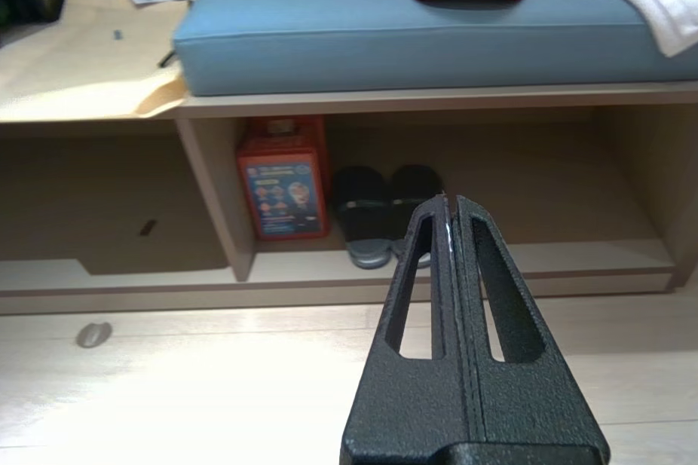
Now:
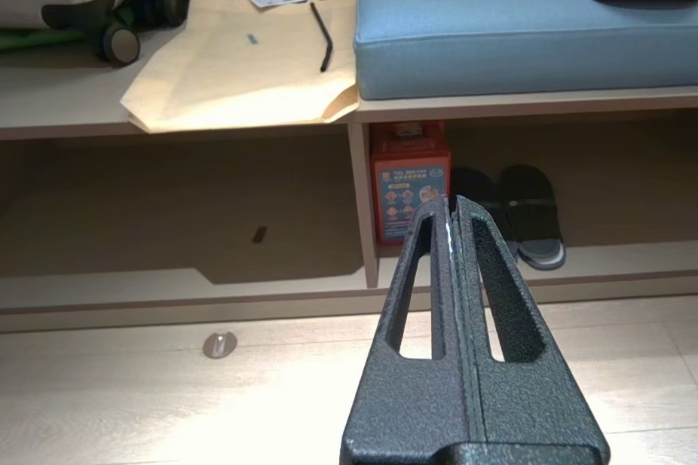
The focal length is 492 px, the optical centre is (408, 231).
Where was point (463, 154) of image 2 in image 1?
[359, 153]
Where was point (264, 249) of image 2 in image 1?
[146, 242]
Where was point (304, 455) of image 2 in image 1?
[150, 443]
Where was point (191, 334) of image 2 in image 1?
[66, 324]
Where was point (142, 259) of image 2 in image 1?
[27, 249]
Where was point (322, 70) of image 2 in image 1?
[162, 66]
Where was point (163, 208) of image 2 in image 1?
[61, 200]
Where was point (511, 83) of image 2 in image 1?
[334, 80]
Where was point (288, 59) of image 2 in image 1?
[141, 55]
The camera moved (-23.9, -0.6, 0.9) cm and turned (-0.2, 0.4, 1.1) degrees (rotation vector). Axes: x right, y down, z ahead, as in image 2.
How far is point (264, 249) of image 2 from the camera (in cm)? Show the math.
Match in image 1: (146, 242)
Lens distortion: small
Without the rotation = (146, 242) rotated by (0.2, -0.4, -1.1) degrees = (142, 245)
Disparity in x = 142 - 264 = -122 px
Pixels from centre = 142 - 408 = -266 px
Depth = (focal length × move right - pixels from centre × move ahead) / disparity = (492 × (-23.9) - (-266) × 0.9) / (-122) = (-11758.8 - (-239.4)) / (-122) = -11519.4 / (-122) = 94.4 cm
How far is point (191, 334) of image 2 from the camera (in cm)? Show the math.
Match in image 1: (66, 324)
Lens distortion: small
Without the rotation = (66, 324) rotated by (0.2, -0.4, -1.1) degrees = (63, 329)
Disparity in x = 63 - 191 = -128 px
Pixels from centre = 63 - 408 = -345 px
Depth = (focal length × move right - pixels from centre × move ahead) / disparity = (492 × (-23.9) - (-345) × 0.9) / (-128) = (-11758.8 - (-310.5)) / (-128) = -11448.3 / (-128) = 89.4 cm
